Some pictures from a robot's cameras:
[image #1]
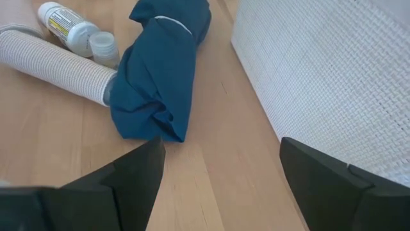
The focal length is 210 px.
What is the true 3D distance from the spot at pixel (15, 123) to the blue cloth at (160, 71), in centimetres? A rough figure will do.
approx. 18 cm
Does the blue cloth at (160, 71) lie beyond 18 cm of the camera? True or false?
true
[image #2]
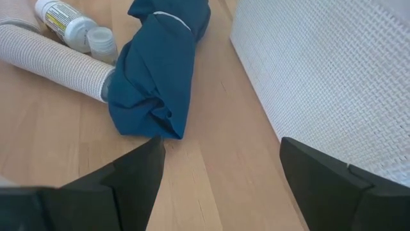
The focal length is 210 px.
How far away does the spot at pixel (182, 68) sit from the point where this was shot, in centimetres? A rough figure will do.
approx. 26 cm
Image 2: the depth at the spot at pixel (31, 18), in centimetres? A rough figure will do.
approx. 28 cm
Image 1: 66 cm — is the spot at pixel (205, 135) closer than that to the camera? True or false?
true
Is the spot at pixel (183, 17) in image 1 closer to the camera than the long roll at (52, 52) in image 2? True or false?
false
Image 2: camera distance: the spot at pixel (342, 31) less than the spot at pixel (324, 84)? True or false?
true
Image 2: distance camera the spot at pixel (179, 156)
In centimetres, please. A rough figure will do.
approx. 26 cm
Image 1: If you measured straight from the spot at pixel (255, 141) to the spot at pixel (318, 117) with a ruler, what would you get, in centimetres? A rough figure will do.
approx. 10 cm
